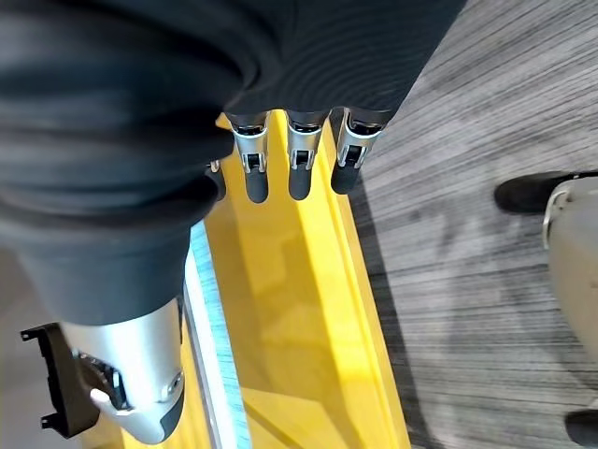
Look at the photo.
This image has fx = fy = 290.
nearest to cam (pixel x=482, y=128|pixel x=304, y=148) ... Pixel x=304, y=148
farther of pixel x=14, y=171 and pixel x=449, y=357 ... Pixel x=449, y=357
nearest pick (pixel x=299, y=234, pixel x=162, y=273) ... Pixel x=162, y=273
